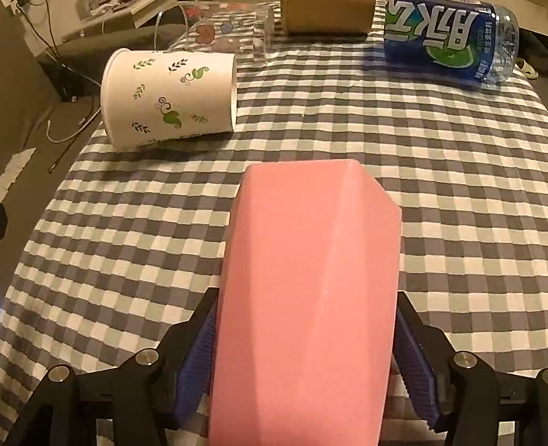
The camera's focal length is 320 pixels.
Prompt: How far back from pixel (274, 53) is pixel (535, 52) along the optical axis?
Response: 0.757 meters.

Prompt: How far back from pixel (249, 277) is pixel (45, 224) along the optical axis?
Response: 0.109 meters.

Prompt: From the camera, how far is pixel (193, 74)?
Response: 0.168 meters.

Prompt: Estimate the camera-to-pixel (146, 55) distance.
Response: 0.168 meters.

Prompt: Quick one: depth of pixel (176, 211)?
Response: 0.178 meters.

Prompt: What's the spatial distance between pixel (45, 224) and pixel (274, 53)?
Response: 0.247 meters.

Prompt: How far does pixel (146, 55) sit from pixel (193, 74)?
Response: 0.038 meters.

